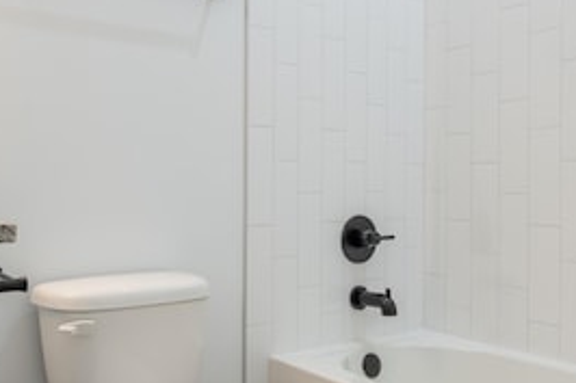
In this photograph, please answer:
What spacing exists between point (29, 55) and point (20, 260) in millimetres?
511

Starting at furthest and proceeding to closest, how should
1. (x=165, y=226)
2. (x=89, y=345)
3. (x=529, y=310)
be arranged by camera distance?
(x=529, y=310), (x=165, y=226), (x=89, y=345)

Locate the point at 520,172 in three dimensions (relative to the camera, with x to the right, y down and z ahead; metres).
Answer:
(0.71, -0.06, 2.07)

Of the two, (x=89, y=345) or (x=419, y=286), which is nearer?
(x=89, y=345)

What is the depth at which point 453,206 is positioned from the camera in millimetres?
2248

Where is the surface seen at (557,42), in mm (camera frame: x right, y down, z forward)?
(777, -441, 1979)

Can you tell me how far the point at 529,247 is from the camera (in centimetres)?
204

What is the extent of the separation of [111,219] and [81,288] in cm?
26

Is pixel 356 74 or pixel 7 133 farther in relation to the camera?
pixel 356 74

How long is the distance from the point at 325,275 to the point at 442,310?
0.49 metres

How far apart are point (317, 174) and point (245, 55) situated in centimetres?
45

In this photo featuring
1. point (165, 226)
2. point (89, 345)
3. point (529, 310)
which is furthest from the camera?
point (529, 310)

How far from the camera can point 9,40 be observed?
56.1 inches

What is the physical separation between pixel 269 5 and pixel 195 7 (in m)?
0.26

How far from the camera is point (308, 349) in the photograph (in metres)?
2.02

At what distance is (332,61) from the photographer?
6.77 feet

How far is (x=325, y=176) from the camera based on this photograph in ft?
6.72

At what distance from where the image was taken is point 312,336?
2.03m

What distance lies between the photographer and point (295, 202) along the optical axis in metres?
1.98

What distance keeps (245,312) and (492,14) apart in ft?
4.10

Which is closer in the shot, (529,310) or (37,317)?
(37,317)

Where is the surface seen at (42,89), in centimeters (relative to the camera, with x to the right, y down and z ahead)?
(-62, -25, 148)

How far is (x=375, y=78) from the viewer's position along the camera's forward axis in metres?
2.19
